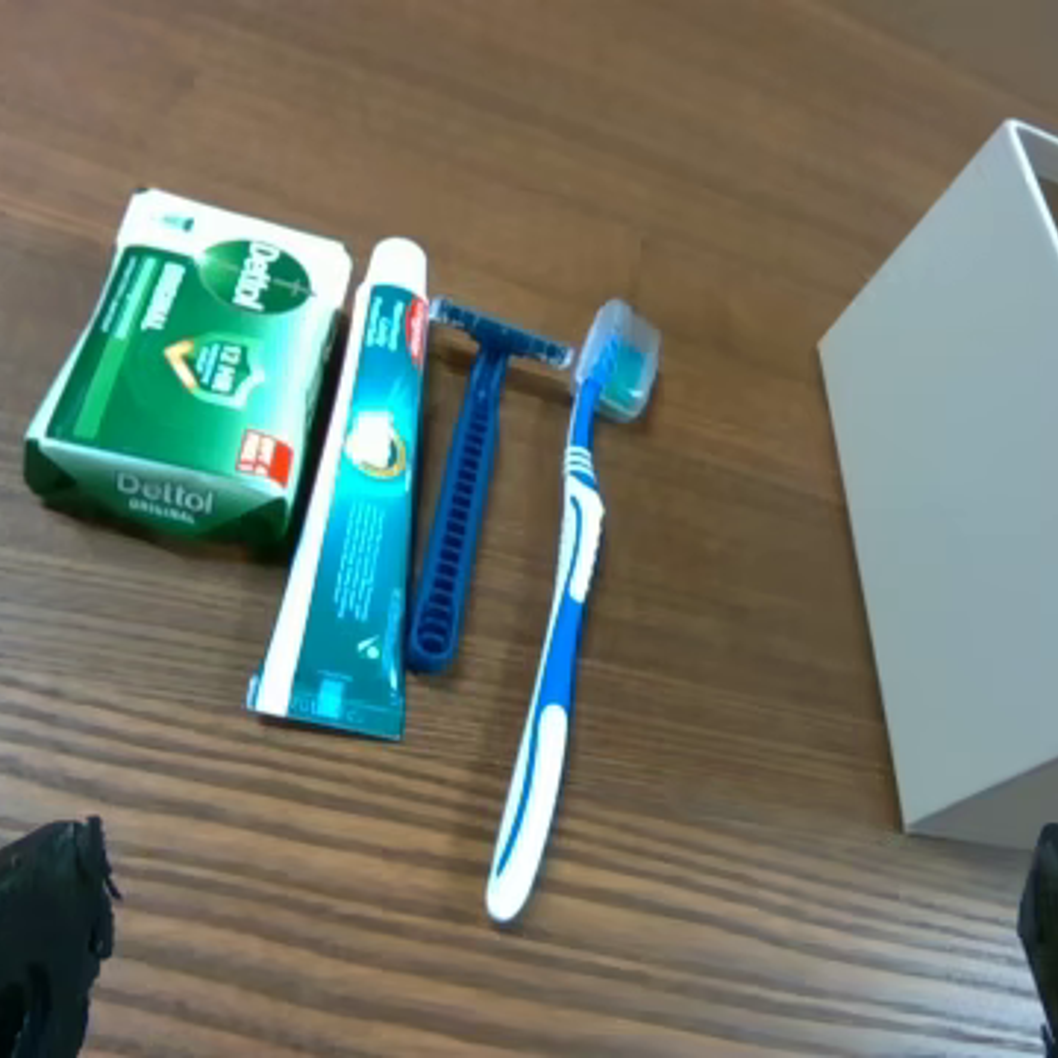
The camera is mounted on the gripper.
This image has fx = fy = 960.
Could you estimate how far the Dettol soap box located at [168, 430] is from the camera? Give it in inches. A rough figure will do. 8 in
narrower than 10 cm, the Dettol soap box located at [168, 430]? yes
